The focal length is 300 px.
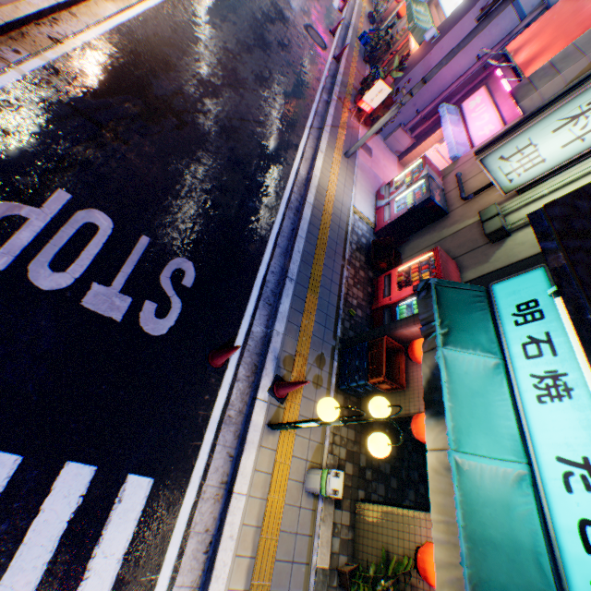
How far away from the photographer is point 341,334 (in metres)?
7.11

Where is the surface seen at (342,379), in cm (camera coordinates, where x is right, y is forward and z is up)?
(100, 637, -182)

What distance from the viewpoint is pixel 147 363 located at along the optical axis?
4461mm

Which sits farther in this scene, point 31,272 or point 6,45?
point 6,45

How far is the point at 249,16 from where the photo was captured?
35.5ft

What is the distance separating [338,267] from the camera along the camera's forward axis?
26.3ft

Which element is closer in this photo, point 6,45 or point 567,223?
point 567,223

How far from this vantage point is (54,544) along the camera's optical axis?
10.6 ft

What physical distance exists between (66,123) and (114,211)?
1748 mm

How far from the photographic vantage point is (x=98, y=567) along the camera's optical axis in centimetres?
337

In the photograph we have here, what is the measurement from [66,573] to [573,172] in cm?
1084

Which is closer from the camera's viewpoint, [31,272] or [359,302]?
[31,272]

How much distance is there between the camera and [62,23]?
575cm

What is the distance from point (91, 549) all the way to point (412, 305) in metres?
6.99

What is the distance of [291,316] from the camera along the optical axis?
631 centimetres

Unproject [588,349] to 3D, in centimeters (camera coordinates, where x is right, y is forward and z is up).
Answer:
(256, 258, -47)

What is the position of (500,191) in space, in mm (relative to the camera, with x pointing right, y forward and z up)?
(5000, 7191, 2528)

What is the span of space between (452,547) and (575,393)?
6.95ft

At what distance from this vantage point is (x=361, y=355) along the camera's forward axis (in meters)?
6.25

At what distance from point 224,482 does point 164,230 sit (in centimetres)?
437

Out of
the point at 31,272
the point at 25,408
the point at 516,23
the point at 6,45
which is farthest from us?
the point at 516,23

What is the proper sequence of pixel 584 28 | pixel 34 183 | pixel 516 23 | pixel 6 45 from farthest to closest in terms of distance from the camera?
pixel 516 23, pixel 584 28, pixel 6 45, pixel 34 183

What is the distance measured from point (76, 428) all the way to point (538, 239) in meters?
6.00
